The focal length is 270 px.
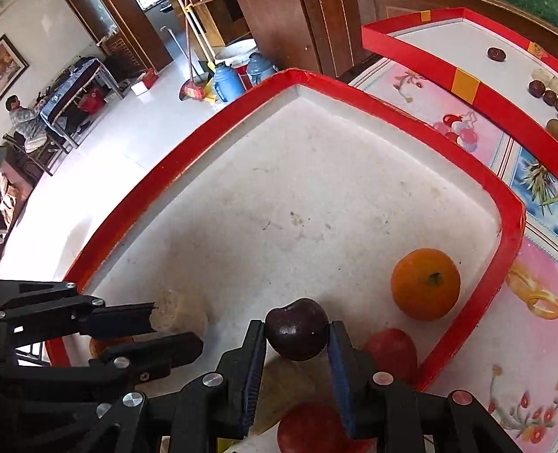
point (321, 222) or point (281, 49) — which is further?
point (281, 49)

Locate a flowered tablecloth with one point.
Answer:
(549, 308)

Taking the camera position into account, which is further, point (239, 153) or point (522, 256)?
point (239, 153)

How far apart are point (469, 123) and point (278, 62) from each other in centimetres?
146.7

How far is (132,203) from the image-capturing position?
0.573 feet

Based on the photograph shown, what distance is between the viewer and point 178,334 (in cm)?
12.2

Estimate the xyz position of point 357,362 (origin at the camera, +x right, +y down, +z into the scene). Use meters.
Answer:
(0.027, 0.046, 0.081)

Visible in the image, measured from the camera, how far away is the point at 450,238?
134mm

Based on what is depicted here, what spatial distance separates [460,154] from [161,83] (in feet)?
10.23

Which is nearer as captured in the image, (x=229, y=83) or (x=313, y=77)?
(x=313, y=77)

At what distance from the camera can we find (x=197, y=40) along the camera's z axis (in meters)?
1.52

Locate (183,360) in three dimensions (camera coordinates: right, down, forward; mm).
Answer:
(-50, 66, 118)

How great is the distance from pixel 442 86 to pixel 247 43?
1.67m

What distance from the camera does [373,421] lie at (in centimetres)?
5.7

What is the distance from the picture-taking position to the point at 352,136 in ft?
0.60

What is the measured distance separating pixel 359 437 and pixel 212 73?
2.22 meters

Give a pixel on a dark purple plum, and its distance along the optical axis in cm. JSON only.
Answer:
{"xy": [295, 329], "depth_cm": 10.5}

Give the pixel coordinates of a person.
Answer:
[23, 121]

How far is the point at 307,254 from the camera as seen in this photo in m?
0.15

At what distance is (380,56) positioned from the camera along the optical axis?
0.24 metres
